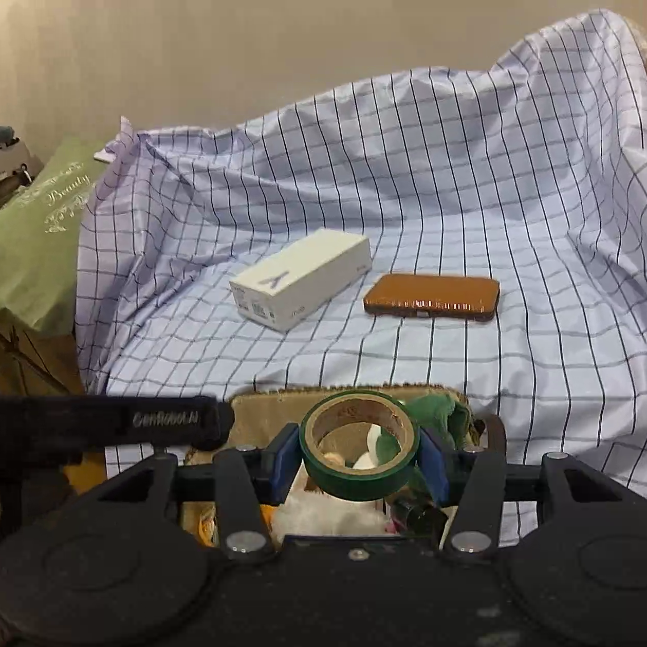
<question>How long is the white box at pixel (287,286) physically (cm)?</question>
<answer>20.0 centimetres.</answer>
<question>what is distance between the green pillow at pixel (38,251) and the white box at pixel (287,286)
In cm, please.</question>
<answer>Close to 40.4 centimetres.</answer>
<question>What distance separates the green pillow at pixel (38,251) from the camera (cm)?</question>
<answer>Around 41.1 centimetres.</answer>
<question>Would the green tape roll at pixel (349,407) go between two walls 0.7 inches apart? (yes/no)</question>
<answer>no</answer>
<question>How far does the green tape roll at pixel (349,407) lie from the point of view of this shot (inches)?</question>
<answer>6.0 inches from the camera.</answer>
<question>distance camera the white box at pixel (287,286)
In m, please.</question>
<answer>Roughly 0.441 metres from the viewpoint.</answer>
